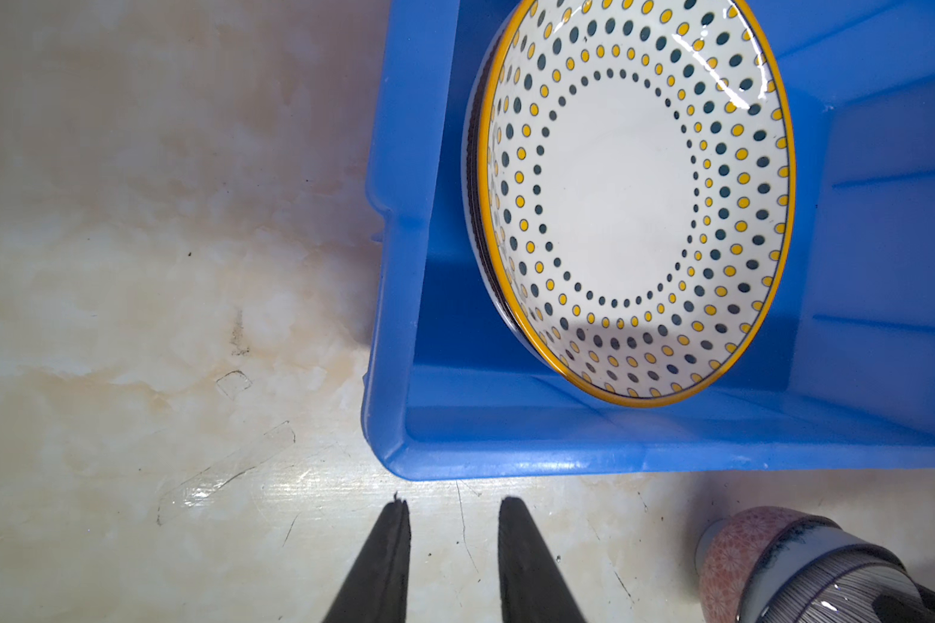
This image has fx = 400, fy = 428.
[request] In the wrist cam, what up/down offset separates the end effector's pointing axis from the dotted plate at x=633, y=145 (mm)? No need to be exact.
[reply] Roughly 60 mm up.
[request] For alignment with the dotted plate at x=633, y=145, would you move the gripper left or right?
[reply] From what I can see, right.
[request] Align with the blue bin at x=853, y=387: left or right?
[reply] Right, as far as I can tell.
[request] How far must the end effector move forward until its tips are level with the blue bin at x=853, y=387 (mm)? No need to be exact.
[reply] About 166 mm, forward only.
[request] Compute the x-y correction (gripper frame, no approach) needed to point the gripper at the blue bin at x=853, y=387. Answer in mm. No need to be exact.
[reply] It's 293 mm right and 94 mm down in the gripper's frame.
